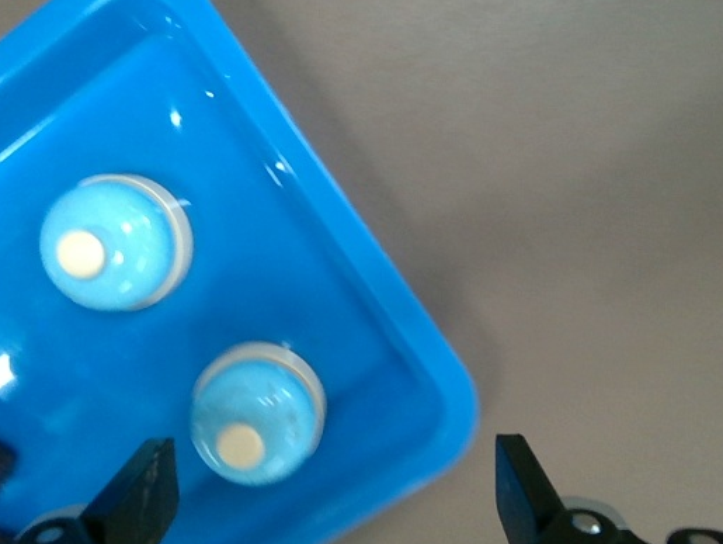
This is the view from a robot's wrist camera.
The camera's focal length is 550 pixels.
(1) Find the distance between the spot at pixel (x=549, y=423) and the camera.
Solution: Close to 28.1 centimetres.
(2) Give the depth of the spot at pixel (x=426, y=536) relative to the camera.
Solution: I'd estimate 29.8 centimetres.
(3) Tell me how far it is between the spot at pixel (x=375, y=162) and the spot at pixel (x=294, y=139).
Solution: I'd say 4.7 centimetres.
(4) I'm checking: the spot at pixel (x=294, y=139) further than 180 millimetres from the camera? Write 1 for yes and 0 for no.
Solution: 1
